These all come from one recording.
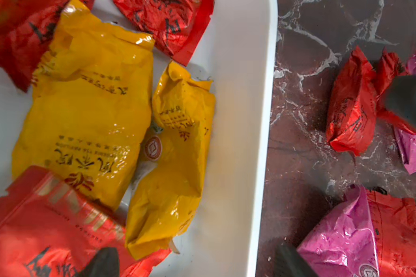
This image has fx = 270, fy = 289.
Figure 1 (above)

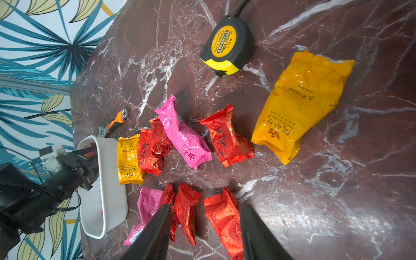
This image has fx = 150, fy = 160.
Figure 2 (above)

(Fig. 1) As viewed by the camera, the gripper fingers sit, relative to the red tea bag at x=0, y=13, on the right.
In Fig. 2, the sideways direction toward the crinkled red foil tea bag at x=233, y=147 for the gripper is right.
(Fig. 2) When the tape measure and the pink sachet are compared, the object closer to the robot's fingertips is the pink sachet.
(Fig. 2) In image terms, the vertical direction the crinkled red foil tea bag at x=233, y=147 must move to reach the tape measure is up.
